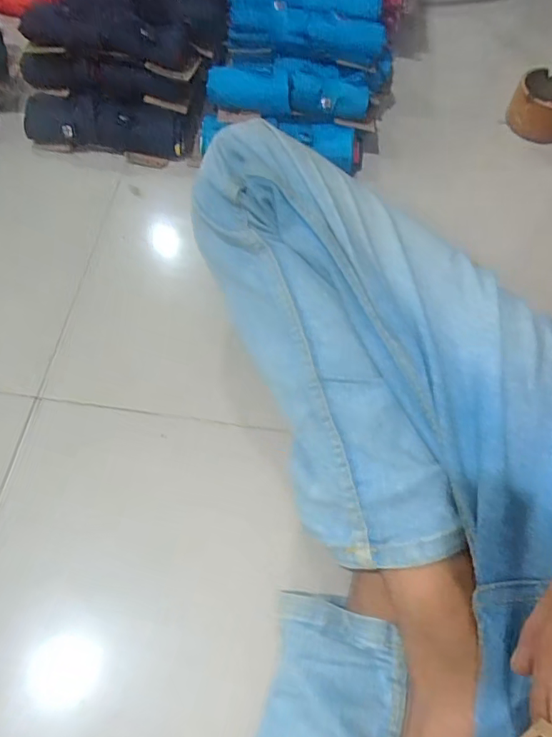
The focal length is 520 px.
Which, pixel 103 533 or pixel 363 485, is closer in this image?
pixel 363 485

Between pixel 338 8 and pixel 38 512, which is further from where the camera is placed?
pixel 338 8

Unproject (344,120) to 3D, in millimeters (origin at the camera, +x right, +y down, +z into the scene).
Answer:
(81, -293, 617)

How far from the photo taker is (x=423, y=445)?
1.145ft

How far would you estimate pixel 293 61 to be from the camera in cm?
64.0

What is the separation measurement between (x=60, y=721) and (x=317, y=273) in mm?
375

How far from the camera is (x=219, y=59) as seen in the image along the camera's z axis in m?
0.651

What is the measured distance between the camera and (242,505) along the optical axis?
0.454 m

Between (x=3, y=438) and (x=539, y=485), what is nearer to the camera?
(x=539, y=485)

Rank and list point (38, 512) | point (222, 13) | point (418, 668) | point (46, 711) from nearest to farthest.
1. point (418, 668)
2. point (46, 711)
3. point (38, 512)
4. point (222, 13)

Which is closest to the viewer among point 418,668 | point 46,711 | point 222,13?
point 418,668

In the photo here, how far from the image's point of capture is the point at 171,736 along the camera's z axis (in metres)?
0.384

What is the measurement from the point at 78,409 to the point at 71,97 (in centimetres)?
41.9

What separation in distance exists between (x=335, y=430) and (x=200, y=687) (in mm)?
230

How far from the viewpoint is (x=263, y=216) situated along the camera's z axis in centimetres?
39.8

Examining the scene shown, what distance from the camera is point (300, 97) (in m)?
0.598

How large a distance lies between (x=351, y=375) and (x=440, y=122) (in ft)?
1.665

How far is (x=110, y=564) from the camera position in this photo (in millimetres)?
434

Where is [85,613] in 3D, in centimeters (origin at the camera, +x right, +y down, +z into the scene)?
(-15.2, 19.5, 41.7)

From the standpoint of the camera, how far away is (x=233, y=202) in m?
0.404

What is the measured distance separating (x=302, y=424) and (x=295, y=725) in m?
0.193

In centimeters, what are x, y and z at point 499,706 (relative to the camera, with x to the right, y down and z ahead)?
(11.4, 17.3, 26.8)

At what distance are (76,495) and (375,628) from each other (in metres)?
0.268
